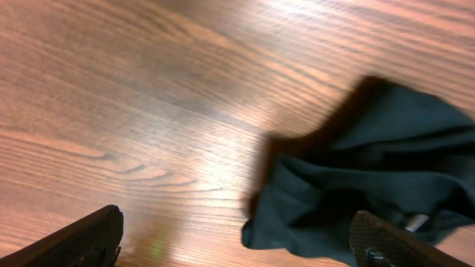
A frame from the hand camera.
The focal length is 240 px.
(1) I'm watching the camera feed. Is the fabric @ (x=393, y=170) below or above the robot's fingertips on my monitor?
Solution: above
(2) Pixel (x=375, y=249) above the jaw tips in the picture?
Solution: no
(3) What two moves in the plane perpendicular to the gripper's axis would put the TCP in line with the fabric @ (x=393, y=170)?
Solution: right by 16 cm and down by 7 cm
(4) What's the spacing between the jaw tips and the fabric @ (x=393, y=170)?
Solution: around 22 cm
